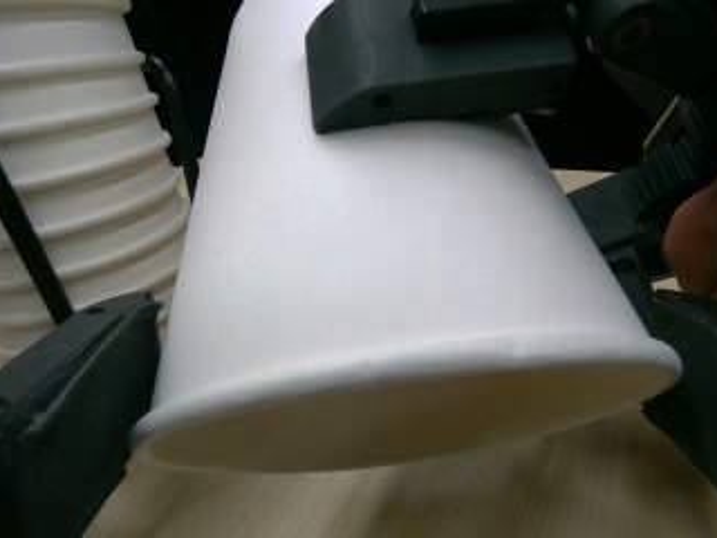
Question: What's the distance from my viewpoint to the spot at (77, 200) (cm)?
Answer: From the viewpoint of this photo, the spot at (77, 200) is 14.8 cm away.

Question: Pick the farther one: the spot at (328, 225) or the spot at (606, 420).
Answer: Of the spot at (328, 225) and the spot at (606, 420), the more distant from the viewpoint is the spot at (606, 420).

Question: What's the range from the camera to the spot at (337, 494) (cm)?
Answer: The spot at (337, 494) sits 15.7 cm from the camera.

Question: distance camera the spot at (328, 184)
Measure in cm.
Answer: The photo places the spot at (328, 184) at a depth of 6.9 cm.

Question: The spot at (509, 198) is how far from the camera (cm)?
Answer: Measured from the camera, the spot at (509, 198) is 6.9 cm away.

